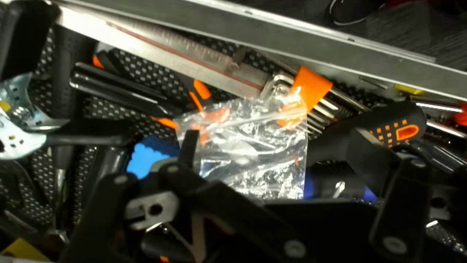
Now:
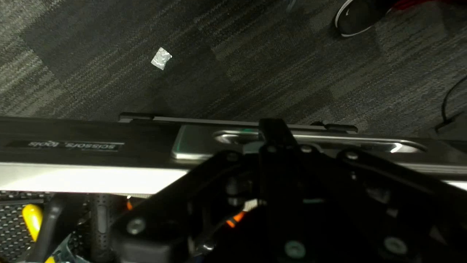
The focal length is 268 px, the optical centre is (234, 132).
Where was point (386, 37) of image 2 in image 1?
[376, 32]
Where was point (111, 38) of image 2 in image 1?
out of view
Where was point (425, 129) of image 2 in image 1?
hidden
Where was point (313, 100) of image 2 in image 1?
hidden
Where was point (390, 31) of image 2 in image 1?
[380, 28]
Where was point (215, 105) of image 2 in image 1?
hidden
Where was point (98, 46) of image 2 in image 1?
out of view
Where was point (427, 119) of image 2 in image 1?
hidden
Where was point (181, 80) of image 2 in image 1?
hidden
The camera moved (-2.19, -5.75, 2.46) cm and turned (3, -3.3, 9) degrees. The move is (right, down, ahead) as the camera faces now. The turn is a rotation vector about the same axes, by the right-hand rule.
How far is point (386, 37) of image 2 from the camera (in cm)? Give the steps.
Match in image 1: (376, 32)
Lens distortion: small
Corrected for the turn = (376, 32) rotated by (-3, 3.3, -9) degrees = (376, 23)
Shift in y = 23 − 37 = -14 px
Pixels from centre = 23 − 132 = -109 px
Depth = (focal length × move down − pixels from centre × move ahead) / shift = (268 × (-5.75) − (-109) × 2.46) / (-14) = (-1541 − (-268.14)) / (-14) = -1272.86 / (-14) = 90.9 cm
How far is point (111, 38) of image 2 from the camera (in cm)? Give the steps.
Match in image 1: out of view, so can't triangulate
Depth ≈ 88.9 cm
